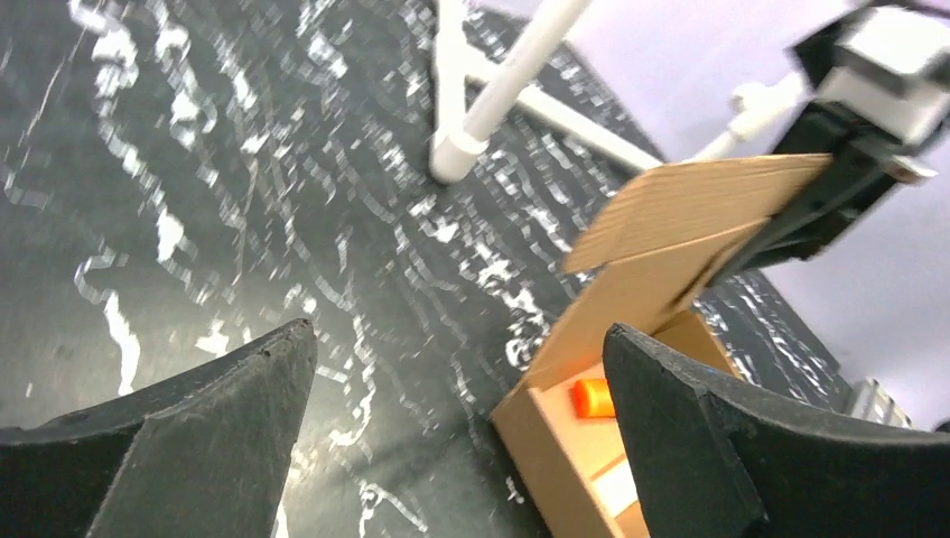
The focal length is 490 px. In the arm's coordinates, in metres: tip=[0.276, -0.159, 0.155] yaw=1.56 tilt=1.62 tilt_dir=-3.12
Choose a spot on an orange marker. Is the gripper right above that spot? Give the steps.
Orange marker: pixel (592, 391)
Spot straight below the gripper: (323, 476)
Error right in the image ≈ 0.163 m
Error up in the image ≈ 0.080 m
Image right, in the arm's axes = (cos(yaw), sin(yaw)) = (cos(1.56), sin(1.56)) = (0.011, 1.000)
Image up, in the arm's axes = (-sin(yaw), cos(yaw)) = (-1.000, 0.011)
Move = error right × image right + error up × image up = 0.163 × (0.011, 1.000) + 0.080 × (-1.000, 0.011) = (-0.078, 0.164) m
Target = tip + move = (0.276, -0.159) + (-0.078, 0.164) = (0.198, 0.005) m
Length of the move = √((-0.078)² + 0.164²) = 0.182 m
Lined up (within 0.02 m)? 0.182 ≥ 0.02, so no
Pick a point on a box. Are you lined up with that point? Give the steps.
Box: pixel (683, 213)
Spot straight below the gripper: (323, 476)
Error right in the image ≈ 0.103 m
Error up in the image ≈ 0.087 m
Image right, in the arm's axes = (cos(yaw), sin(yaw)) = (cos(1.56), sin(1.56)) = (0.011, 1.000)
Image up, in the arm's axes = (-sin(yaw), cos(yaw)) = (-1.000, 0.011)
Move = error right × image right + error up × image up = 0.103 × (0.011, 1.000) + 0.087 × (-1.000, 0.011) = (-0.086, 0.104) m
Target = tip + move = (0.276, -0.159) + (-0.086, 0.104) = (0.190, -0.055) m
Length of the move = √((-0.086)² + 0.104²) = 0.135 m
Lined up (within 0.02 m)? 0.135 ≥ 0.02, so no
